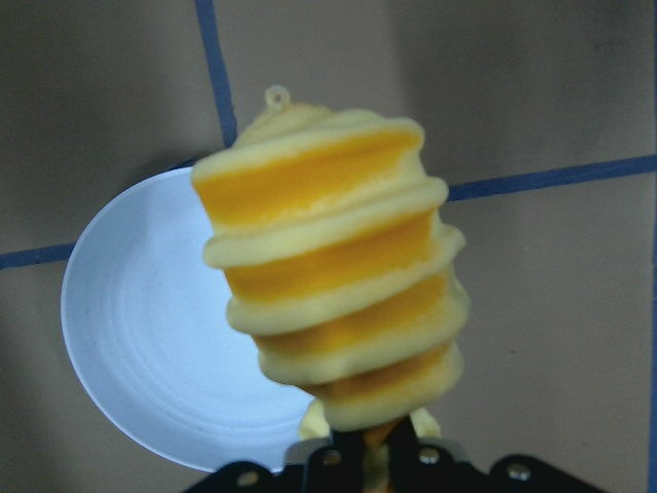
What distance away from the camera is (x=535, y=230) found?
28.7cm

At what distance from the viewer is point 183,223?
0.942 ft

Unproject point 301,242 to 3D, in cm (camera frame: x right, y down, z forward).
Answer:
(-0.8, 0.0, 11.0)

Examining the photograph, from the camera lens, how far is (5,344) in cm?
31.8

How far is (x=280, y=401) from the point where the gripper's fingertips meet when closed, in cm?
17.2

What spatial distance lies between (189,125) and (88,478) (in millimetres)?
268

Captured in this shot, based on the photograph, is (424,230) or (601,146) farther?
(601,146)

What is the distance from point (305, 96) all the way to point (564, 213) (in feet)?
0.550

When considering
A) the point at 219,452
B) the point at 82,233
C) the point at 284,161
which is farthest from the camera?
the point at 219,452

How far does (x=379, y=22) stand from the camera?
258 millimetres

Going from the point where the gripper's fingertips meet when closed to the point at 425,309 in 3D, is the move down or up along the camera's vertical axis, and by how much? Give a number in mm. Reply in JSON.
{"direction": "up", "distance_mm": 43}

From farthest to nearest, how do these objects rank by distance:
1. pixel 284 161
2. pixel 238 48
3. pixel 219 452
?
pixel 219 452
pixel 238 48
pixel 284 161

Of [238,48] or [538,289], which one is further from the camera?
[538,289]

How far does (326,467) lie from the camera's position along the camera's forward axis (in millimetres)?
110

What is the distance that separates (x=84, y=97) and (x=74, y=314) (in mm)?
129

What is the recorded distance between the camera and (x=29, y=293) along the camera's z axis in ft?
1.010

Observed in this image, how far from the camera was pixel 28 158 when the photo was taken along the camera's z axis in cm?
28.4

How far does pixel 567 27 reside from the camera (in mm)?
256

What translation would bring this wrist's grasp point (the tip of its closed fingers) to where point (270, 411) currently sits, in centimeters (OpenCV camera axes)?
(-5.4, 5.4, 16.1)

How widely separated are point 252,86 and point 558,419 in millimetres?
293

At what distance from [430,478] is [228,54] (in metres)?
0.238

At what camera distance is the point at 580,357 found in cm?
30.8

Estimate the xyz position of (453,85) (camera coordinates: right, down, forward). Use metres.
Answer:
(0.066, -0.088, 0.266)

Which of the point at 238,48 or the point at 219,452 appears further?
the point at 219,452

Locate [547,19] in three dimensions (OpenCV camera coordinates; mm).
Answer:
(115, -121, 255)

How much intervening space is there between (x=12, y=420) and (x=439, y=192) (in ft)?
1.179

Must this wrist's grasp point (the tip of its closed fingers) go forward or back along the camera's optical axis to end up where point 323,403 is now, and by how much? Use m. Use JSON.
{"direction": "back", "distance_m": 0.031}
